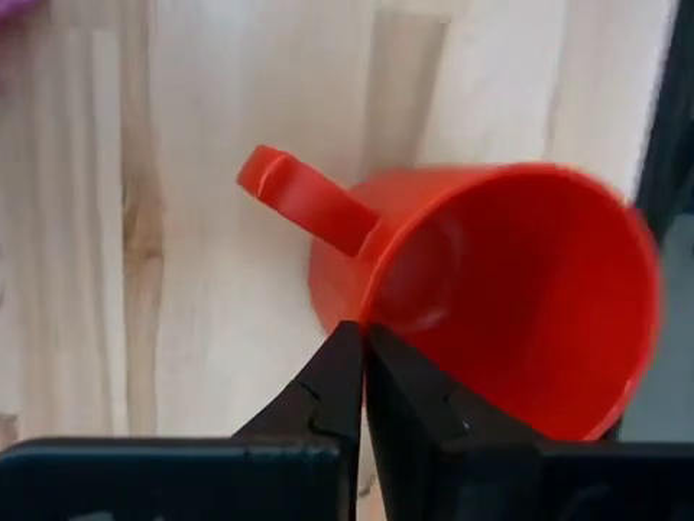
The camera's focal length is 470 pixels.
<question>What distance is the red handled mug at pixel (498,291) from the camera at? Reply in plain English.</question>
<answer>About 0.177 metres from the camera.</answer>
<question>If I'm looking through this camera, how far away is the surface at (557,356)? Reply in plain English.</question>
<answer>About 0.153 metres from the camera.</answer>
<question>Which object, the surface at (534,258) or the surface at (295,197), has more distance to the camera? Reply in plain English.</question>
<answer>The surface at (534,258).</answer>
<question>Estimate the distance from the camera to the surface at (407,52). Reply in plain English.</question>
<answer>I'd estimate 0.185 metres.</answer>
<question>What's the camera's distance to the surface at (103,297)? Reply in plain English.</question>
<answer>Somewhere near 0.181 metres.</answer>
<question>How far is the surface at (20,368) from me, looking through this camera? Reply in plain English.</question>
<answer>Roughly 0.181 metres from the viewpoint.</answer>
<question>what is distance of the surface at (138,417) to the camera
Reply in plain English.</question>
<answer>It's 0.195 metres away.</answer>
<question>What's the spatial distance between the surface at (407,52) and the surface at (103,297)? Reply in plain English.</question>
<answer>0.154 metres</answer>
